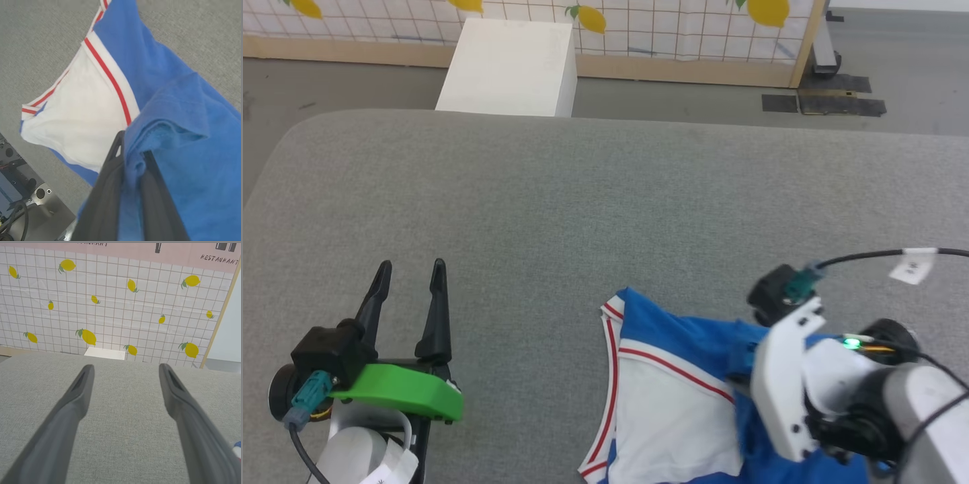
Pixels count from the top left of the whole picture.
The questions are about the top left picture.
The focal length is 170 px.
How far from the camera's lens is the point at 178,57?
6.31 inches

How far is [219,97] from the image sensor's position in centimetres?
15.1

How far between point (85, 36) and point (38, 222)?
0.357 meters

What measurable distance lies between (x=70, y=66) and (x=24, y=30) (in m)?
0.084

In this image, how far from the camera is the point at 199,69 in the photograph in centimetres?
15.7

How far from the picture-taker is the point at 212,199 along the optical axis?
6.04 inches

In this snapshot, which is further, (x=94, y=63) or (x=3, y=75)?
(x=3, y=75)

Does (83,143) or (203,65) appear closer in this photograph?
(203,65)

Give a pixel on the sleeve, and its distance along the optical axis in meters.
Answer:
(76, 124), 0.181 meters

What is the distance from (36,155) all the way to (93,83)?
0.127 metres

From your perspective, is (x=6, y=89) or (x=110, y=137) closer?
(x=110, y=137)

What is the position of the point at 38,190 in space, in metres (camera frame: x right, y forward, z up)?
(-0.218, 0.439, -0.187)

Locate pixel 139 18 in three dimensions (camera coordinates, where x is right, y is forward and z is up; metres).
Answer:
(0.019, 0.158, 0.100)

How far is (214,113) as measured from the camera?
0.484ft

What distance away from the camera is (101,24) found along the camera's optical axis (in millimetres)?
166

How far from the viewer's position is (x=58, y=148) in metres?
0.186

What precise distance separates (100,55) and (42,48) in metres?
0.080

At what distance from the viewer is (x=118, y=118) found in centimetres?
17.2
